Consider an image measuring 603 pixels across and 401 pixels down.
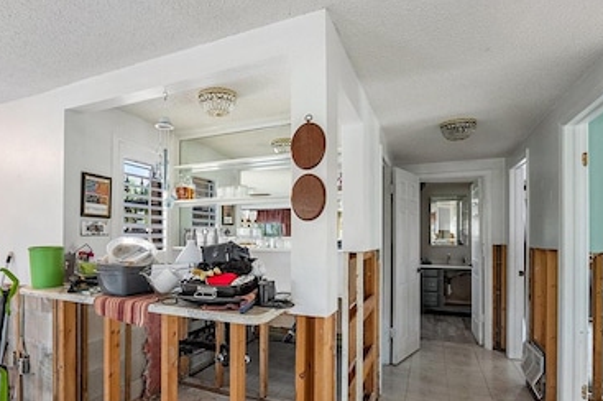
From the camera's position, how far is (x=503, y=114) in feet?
11.8

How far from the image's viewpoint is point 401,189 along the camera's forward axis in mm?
4552

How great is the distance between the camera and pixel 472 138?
4414 mm

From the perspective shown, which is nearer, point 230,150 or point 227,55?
point 227,55

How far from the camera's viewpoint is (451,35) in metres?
2.18

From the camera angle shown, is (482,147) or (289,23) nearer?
(289,23)

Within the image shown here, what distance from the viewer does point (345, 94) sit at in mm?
2268

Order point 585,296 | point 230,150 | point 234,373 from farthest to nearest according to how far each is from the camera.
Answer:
point 230,150
point 585,296
point 234,373

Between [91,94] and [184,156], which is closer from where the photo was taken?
[91,94]

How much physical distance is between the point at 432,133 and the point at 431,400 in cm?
248

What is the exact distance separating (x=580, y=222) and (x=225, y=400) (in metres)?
2.90

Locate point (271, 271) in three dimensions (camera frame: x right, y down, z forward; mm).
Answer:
(-356, 769, 3944)

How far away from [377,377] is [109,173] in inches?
110

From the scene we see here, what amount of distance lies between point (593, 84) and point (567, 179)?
0.64 metres

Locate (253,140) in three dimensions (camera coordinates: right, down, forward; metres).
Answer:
(-0.56, -0.61, 4.03)

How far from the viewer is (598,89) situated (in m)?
2.59

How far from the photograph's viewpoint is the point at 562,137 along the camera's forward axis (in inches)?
122

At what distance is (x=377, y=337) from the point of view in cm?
328

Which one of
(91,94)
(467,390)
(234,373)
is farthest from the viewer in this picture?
(467,390)

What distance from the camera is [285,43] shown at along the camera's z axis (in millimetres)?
1900

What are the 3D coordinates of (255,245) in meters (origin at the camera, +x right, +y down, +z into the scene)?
(-0.51, 0.47, 3.79)

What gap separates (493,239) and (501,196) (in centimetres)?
55

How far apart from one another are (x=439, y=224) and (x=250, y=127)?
16.9ft
